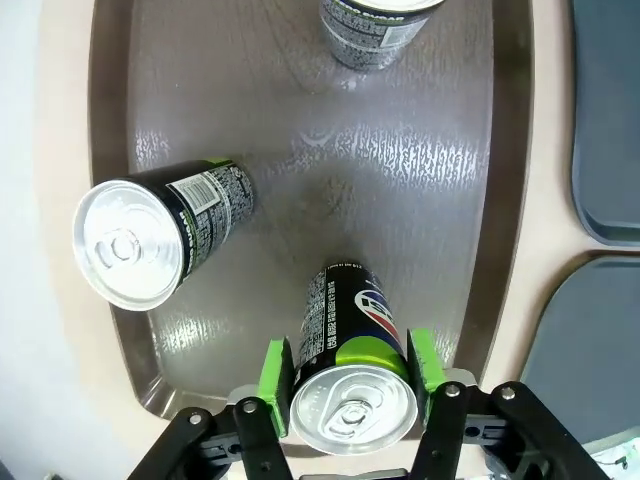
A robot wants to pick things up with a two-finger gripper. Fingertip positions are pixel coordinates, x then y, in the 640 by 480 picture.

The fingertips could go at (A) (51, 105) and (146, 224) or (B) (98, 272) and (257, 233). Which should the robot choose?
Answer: B

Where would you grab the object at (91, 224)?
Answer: [[116, 155], [200, 294]]

